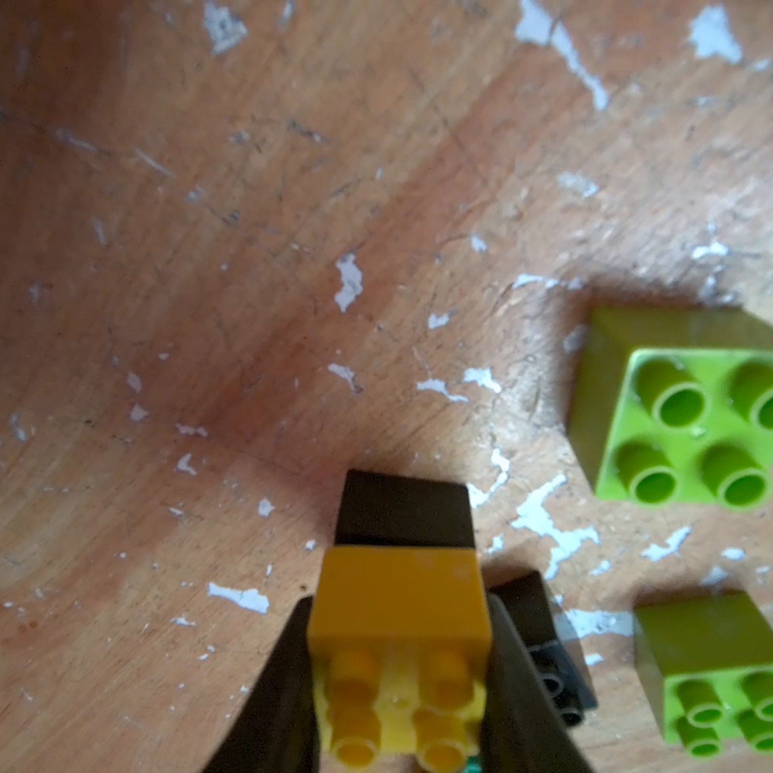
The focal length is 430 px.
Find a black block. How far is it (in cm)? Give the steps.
Position in the image: (397, 511)
Edge pixels: (340, 507), (471, 511)
Size in pixels = √((471 − 340)² + (511 − 507)²) = 131 px
Real size ≈ 3.0 cm
Depth = focal length × real size / size in pixels = 430 × 3.0 / 131 = 9.8 cm
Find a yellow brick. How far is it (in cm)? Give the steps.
Position in the image: (397, 637)
Edge pixels: (311, 656), (486, 661)
Size in pixels = √((486 − 311)² + (661 − 656)²) = 175 px
Real size ≈ 3.0 cm
Depth = focal length × real size / size in pixels = 430 × 3.0 / 175 = 7.4 cm
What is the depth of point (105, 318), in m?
0.091
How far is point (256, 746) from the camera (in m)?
0.061
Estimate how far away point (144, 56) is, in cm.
7.0
